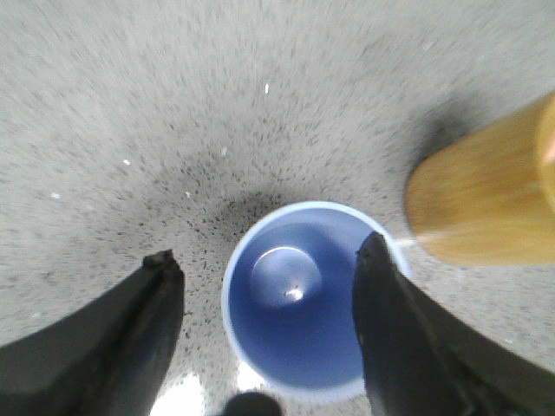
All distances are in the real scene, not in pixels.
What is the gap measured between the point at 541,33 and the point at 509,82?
0.051m

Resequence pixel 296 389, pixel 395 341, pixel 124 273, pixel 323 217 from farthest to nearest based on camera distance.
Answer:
pixel 124 273 > pixel 323 217 > pixel 296 389 > pixel 395 341

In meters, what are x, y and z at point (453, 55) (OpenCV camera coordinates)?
(0.128, -0.097, 0.313)

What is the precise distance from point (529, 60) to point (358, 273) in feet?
0.939

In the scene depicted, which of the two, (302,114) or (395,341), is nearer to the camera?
(395,341)

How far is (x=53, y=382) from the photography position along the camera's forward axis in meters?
0.060

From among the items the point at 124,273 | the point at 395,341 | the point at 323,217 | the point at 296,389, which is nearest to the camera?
the point at 395,341

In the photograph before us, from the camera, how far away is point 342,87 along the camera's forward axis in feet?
0.982

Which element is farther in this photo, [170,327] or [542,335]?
[542,335]

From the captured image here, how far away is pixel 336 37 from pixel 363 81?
3.7 cm

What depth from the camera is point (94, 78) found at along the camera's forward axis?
0.281 metres

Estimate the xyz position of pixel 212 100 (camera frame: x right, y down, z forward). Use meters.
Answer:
(-0.044, -0.060, 0.287)

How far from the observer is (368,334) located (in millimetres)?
106

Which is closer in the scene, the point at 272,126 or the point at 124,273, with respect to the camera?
the point at 124,273

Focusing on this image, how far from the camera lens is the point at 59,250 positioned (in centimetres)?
26.1

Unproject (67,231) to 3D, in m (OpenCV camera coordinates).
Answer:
(-0.130, 0.026, 0.263)

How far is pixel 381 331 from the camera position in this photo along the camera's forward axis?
99mm

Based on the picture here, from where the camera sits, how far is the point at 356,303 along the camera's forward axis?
0.386ft

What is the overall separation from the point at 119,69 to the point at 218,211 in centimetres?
11.5

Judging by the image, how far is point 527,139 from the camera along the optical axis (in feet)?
0.558

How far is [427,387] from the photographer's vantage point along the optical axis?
7.7 centimetres

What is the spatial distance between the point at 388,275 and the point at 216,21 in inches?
9.80

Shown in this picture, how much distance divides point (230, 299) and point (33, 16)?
0.790 feet
